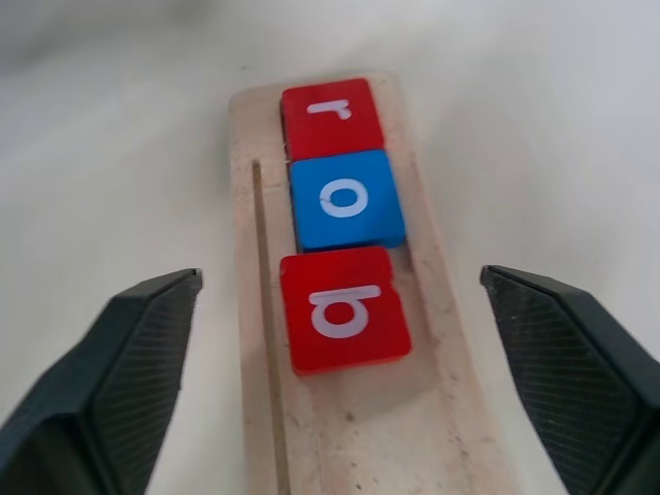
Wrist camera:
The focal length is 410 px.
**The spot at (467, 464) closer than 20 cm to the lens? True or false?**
true

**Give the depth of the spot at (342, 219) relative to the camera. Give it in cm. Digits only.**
12.3

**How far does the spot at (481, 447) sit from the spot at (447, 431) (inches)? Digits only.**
0.4

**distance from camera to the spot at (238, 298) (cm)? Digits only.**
12.4

